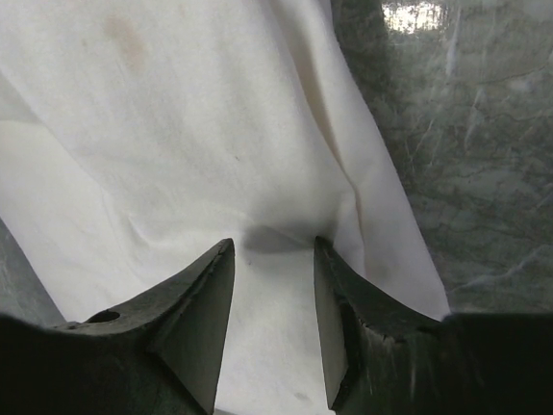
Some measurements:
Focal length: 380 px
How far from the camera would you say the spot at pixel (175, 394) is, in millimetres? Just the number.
76
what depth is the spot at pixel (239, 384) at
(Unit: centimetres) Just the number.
19.8
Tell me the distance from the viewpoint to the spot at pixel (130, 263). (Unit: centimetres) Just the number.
20.1
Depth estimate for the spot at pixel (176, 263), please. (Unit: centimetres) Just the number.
18.5
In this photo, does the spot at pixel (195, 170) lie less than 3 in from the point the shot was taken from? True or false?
false
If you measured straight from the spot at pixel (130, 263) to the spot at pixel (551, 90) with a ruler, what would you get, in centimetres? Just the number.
19.3
